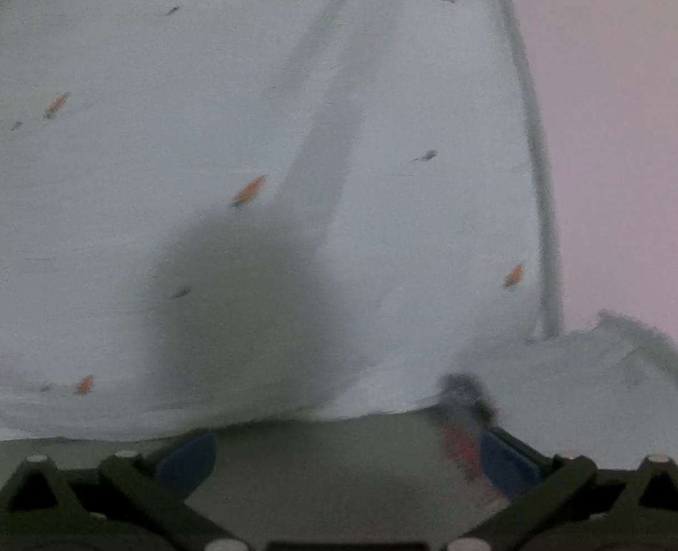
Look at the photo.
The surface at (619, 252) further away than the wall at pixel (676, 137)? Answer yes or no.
Yes
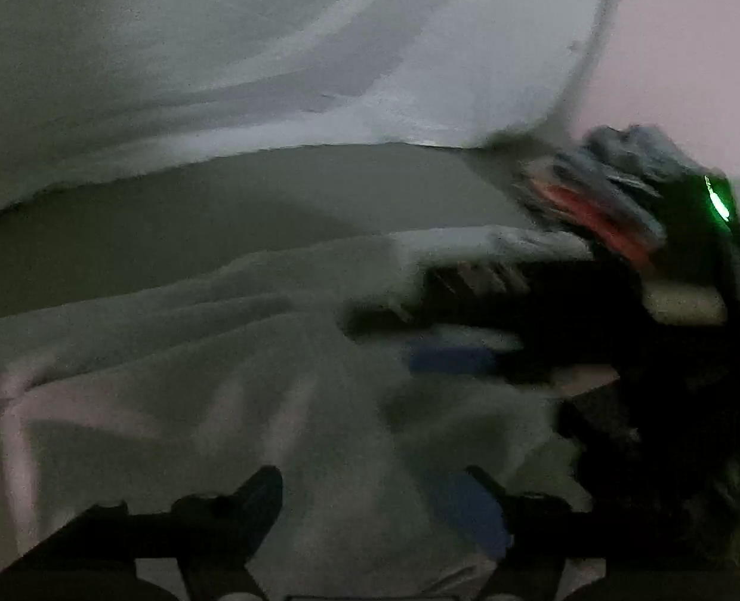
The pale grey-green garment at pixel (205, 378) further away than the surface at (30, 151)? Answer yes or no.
No
